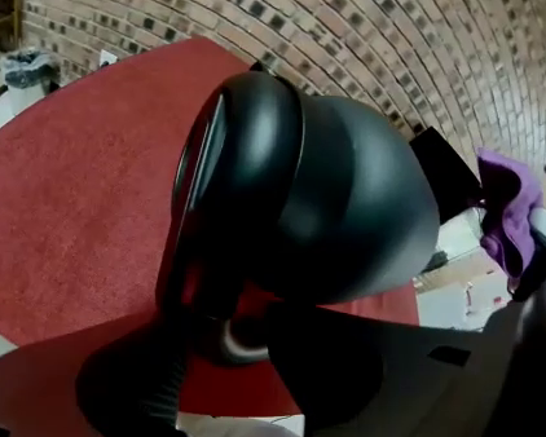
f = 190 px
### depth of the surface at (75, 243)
7.7 cm

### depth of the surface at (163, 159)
14.0 cm

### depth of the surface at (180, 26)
45.0 cm

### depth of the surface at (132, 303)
9.0 cm

